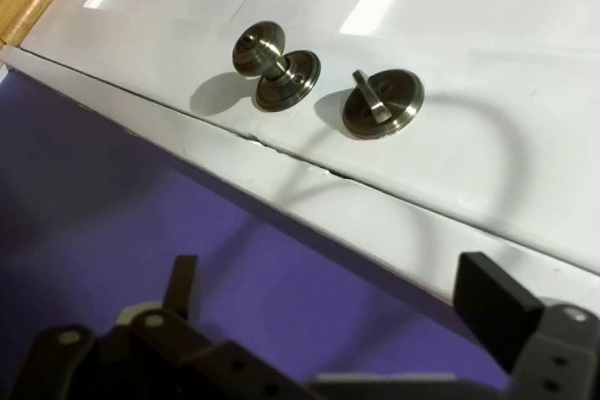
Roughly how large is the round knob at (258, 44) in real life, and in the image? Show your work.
Physical size ≈ 4.3 cm
Endpoints: (258, 23), (258, 75)
Apparent size = 75 − 23 = 52 px
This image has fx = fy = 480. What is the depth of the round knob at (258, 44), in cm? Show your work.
Distance = focal length × physical size / apparent size = 480 × 4.3 / 52 = 39.7 cm
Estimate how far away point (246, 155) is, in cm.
40.7
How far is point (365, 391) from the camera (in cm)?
9.4
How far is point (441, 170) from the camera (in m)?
0.305
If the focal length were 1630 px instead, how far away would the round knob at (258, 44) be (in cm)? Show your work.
Distance = focal length × physical size / apparent size = 1630 × 4.3 / 52 = 134.8 cm
